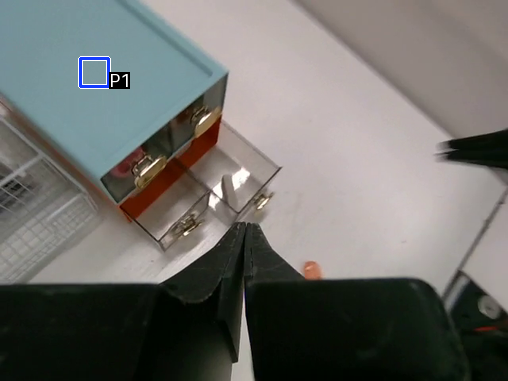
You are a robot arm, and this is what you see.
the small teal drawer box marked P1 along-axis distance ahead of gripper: 18.8 centimetres
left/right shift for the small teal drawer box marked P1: left by 14.3 centimetres
